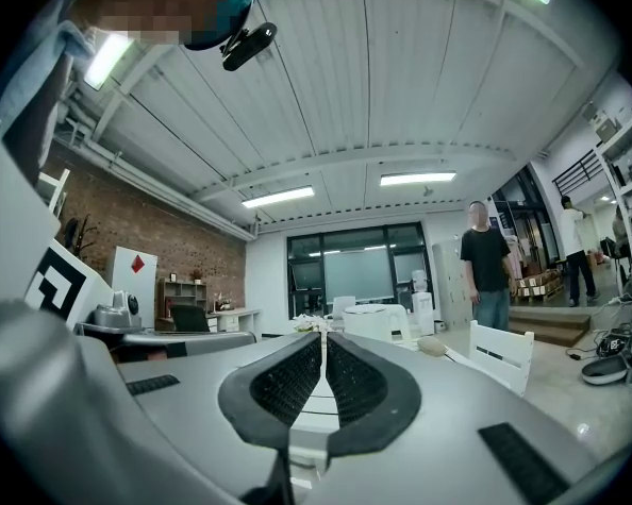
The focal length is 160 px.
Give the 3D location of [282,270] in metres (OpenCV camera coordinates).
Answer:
(-0.832, 0.447, 3.922)

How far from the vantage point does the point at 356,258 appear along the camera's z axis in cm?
382.2

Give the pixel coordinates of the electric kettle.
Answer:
(372,320)

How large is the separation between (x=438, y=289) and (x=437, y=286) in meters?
0.083

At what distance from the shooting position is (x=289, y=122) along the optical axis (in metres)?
1.504

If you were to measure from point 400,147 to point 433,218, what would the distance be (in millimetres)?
2416

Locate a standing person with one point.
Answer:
[486,266]

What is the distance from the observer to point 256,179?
7.065 ft

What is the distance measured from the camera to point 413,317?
2732 millimetres

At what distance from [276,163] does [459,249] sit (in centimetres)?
375.7

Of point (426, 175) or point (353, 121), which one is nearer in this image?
point (353, 121)

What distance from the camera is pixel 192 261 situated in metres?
2.574

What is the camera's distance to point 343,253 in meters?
3.923

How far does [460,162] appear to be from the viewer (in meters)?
1.853

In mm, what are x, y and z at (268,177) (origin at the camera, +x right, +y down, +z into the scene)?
(-675, -1068, 2115)

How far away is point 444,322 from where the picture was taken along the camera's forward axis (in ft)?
8.500

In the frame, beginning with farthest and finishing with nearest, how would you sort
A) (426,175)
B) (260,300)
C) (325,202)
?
(260,300), (325,202), (426,175)

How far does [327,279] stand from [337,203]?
5.909ft

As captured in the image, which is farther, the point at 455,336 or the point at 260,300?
the point at 260,300
